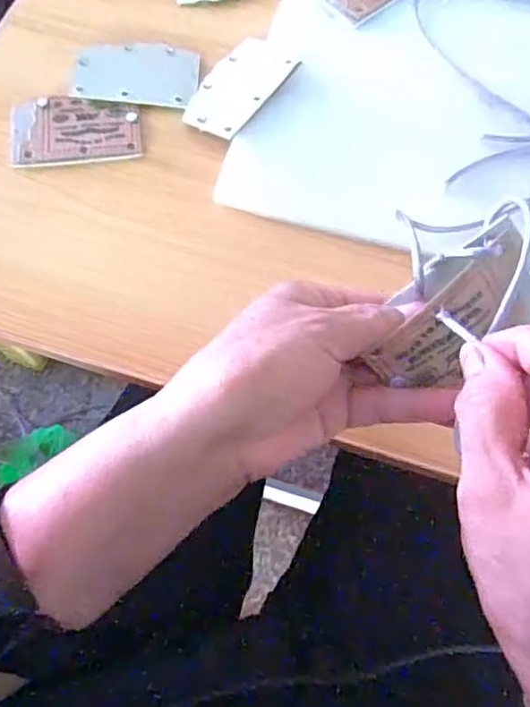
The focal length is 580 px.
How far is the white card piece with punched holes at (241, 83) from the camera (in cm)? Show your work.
Endpoints: (277, 44), (198, 129)
Real size ≈ 7.8 cm
Size in the image = √((277 - 198)² + (129 - 44)²) = 116 px
Distance = focal length × real size / size in the image = 580 × 7.8 / 116 = 39.0 cm
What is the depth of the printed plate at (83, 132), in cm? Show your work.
Endpoints: (9, 132), (141, 124)
Real size ≈ 8.8 cm
Size in the image = √((141 - 9)² + (132 - 124)²) = 132 px
Distance = focal length × real size / size in the image = 580 × 8.8 / 132 = 38.7 cm
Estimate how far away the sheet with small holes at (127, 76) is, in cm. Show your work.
Endpoints: (75, 65), (199, 80)
Real size ≈ 8.6 cm
Size in the image = √((199 - 75)² + (80 - 65)²) = 125 px
Distance = focal length × real size / size in the image = 580 × 8.6 / 125 = 39.9 cm
